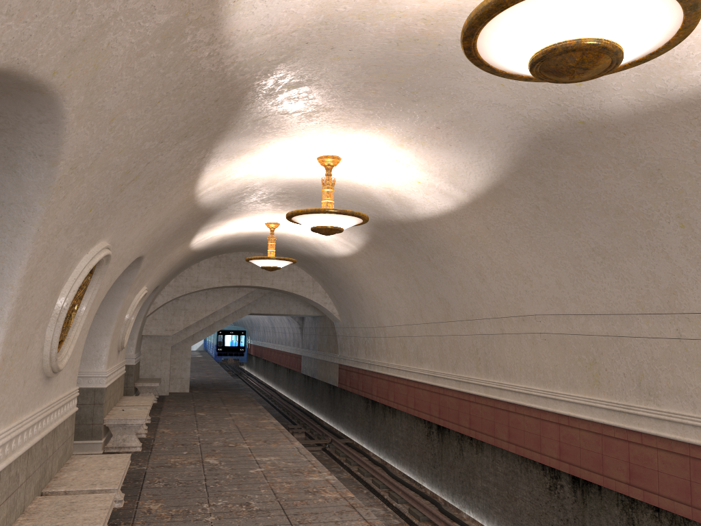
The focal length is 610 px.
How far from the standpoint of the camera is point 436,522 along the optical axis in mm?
9131

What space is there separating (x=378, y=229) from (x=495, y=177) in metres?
3.84

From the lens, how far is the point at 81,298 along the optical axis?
18.3ft

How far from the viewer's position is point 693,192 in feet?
15.6

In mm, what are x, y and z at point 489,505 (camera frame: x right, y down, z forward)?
(2090, 3659, 9154)

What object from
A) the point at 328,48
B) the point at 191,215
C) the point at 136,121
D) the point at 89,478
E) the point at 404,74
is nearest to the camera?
the point at 136,121

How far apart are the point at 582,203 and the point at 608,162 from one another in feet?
2.40

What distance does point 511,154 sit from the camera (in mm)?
5973

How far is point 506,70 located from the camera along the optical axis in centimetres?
304

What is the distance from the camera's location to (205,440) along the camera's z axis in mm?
10379

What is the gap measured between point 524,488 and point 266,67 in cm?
666

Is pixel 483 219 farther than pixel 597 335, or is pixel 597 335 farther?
pixel 483 219

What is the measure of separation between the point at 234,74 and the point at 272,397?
22739mm

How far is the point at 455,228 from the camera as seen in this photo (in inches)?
325

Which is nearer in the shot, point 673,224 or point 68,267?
point 68,267

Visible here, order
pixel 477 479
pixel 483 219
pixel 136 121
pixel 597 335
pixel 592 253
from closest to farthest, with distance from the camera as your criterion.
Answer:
1. pixel 136 121
2. pixel 592 253
3. pixel 597 335
4. pixel 483 219
5. pixel 477 479

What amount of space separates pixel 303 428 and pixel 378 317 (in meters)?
6.31

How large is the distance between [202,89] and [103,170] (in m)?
0.83

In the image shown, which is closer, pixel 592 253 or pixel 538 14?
pixel 538 14

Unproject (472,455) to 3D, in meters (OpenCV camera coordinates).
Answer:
(1.96, 3.08, 9.74)

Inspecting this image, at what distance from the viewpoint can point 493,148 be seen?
19.8ft

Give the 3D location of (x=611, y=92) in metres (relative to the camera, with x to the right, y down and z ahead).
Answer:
(1.93, -1.26, 4.49)

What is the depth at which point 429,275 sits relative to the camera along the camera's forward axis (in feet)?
33.3
